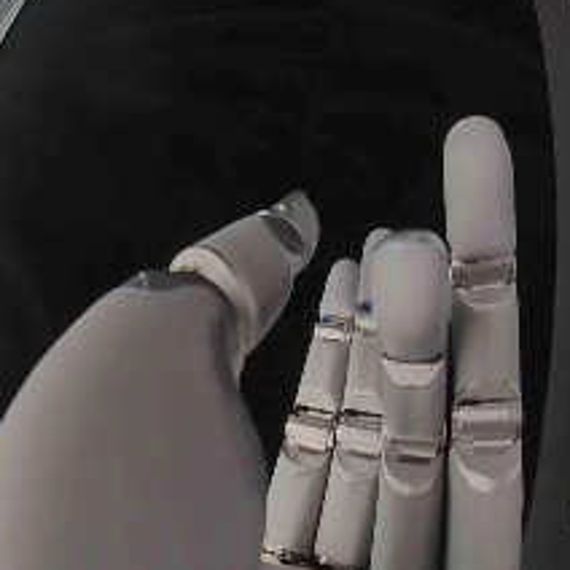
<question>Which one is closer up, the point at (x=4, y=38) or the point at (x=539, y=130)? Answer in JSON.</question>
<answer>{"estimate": "point at (x=539, y=130)"}</answer>
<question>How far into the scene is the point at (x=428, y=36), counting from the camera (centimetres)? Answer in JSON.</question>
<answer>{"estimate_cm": 65.9}</answer>
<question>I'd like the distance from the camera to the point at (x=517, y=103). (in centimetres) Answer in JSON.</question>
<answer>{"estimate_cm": 58.9}</answer>
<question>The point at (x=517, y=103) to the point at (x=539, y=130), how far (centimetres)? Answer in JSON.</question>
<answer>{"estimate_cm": 5.5}</answer>
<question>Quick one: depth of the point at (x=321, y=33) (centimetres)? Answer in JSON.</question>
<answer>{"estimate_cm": 69.7}</answer>
